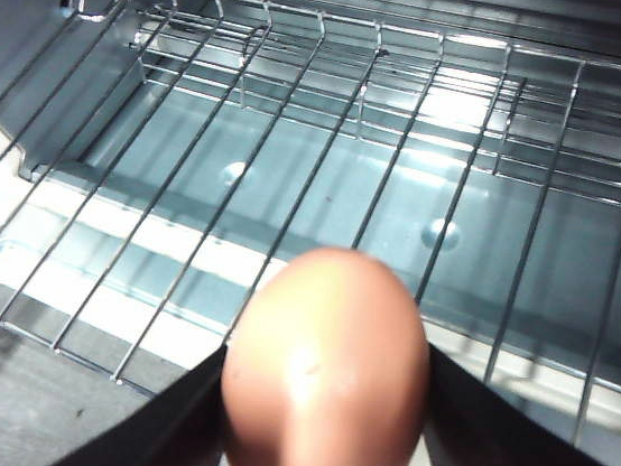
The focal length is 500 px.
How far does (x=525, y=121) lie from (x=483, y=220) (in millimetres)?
62

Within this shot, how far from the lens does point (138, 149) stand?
27.0cm

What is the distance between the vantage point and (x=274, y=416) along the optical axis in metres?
0.084

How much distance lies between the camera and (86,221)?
22.5 cm

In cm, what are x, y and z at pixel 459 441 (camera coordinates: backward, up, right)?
(-8.9, -3.7, 2.6)

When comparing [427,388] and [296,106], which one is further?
[296,106]

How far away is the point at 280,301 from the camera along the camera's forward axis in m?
0.094

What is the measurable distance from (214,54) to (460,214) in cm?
16.4

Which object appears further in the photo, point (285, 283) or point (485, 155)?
point (485, 155)

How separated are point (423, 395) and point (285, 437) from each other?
28mm

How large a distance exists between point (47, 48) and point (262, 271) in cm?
15.0

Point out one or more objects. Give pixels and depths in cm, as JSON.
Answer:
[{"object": "rack", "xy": [325, 151], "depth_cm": 22.8}, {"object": "egg", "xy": [325, 380], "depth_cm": 8.4}]

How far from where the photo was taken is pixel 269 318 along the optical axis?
9.3cm

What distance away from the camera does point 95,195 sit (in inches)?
9.06

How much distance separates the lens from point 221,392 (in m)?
0.102

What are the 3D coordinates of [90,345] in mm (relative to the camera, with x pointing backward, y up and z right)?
(-235, -52, -101)

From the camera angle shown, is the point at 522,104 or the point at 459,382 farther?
the point at 522,104

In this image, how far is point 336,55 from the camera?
28.3 cm
